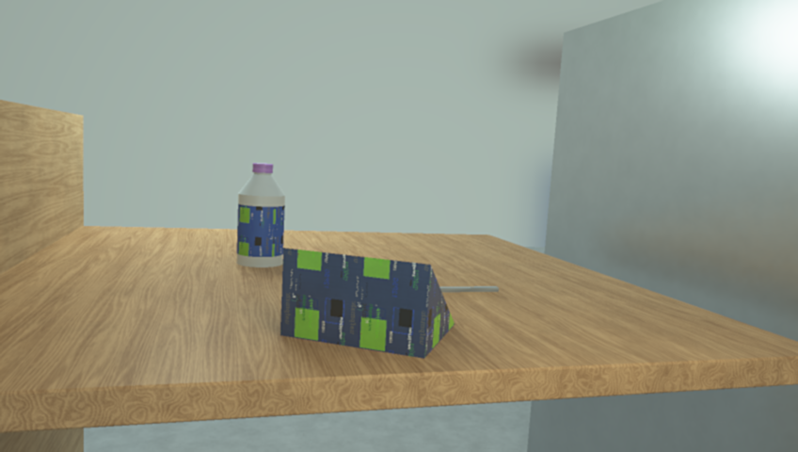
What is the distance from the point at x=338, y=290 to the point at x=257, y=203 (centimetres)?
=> 37.2
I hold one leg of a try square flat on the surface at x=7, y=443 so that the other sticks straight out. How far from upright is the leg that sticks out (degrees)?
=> 90
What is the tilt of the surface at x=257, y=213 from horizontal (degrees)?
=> 90
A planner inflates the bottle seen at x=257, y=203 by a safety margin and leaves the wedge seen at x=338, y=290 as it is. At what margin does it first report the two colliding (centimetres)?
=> 23.9
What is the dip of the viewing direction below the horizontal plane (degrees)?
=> 7
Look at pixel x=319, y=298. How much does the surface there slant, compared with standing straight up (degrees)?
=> 0
